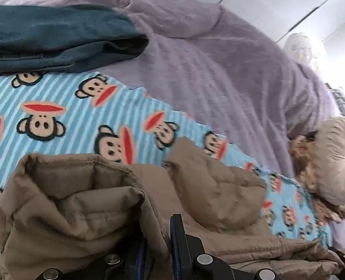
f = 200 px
The z-distance from the camera to the lilac bedspread near (206, 54) is 71 cm.
Relative to the camera, the tan padded jacket near (80, 206) sits at a depth of 8 cm.
Looking at the point at (326, 136) and the point at (38, 83), the camera sits closer to the point at (38, 83).
The scene depth at the point at (175, 226) is 9 cm.
Looking at the point at (289, 104) and the point at (103, 129), the one further back is the point at (289, 104).
The point at (113, 49) sits 40 cm from the camera.
From the lens, the point at (153, 184) is about 27 cm away.
A string stretched from the tan padded jacket near (80, 206) to the point at (153, 184) would measure 19 cm.
